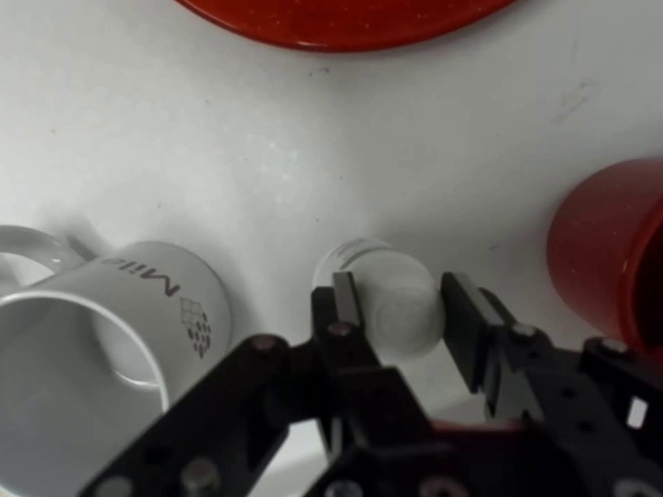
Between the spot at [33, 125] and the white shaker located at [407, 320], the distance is 222 mm.
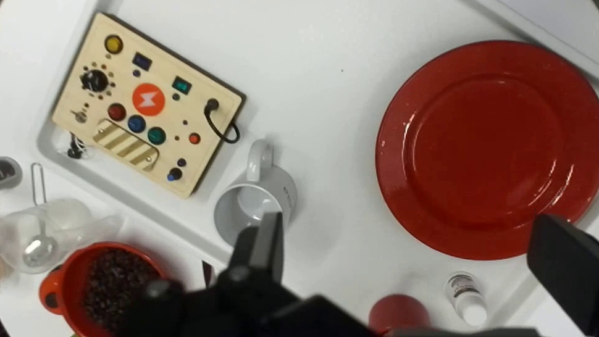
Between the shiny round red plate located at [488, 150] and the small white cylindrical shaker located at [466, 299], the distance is 180 mm.
